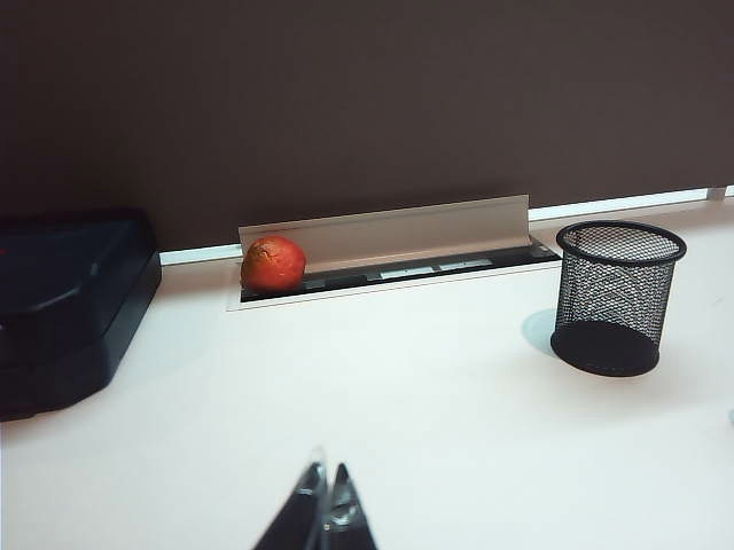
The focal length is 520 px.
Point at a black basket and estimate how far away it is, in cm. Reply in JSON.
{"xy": [617, 262], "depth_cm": 37.3}
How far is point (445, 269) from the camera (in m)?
0.607
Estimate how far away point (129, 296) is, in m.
0.498
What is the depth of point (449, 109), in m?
0.640
